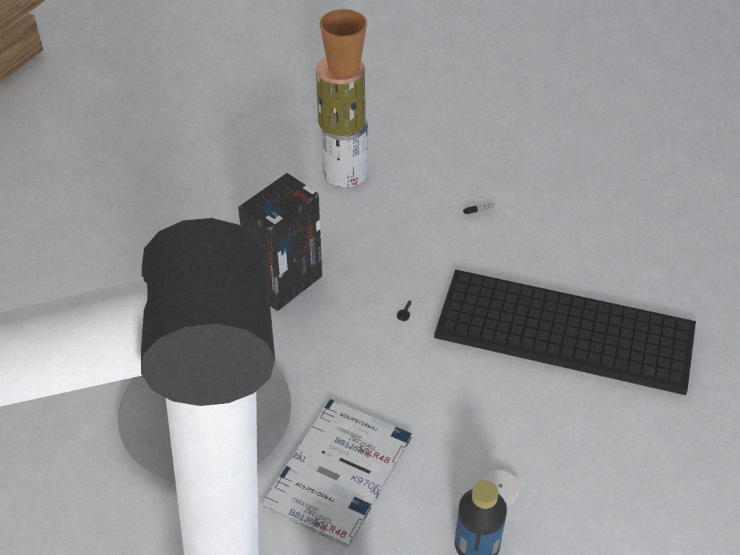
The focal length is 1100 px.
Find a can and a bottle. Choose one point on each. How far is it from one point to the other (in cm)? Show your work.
Can: at (345, 158), depth ≈ 173.5 cm
Bottle: at (480, 520), depth ≈ 127.6 cm
Difference in the image plane ≈ 50.0 cm
Depth difference = 173.5 - 127.6 = 45.9 cm
Distance = √(difference in the image plane² + depth difference²) = √(50.0² + 45.9²) = 67.9 cm
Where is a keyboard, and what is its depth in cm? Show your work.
Position in the image: (568, 331)
Opposite edges: (444, 302), (691, 358)
Size in the image = √((691 - 444)² + (358 - 302)²) = 253 px
Actual size ≈ 35.7 cm
Depth = focal length · actual size / size in the image = 1100 · 35.7 / 253 = 155.2 cm
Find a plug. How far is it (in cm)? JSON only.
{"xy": [475, 208], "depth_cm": 174.3}
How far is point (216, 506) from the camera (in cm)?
93.3
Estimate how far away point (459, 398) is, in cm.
150.8
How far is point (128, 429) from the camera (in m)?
1.455
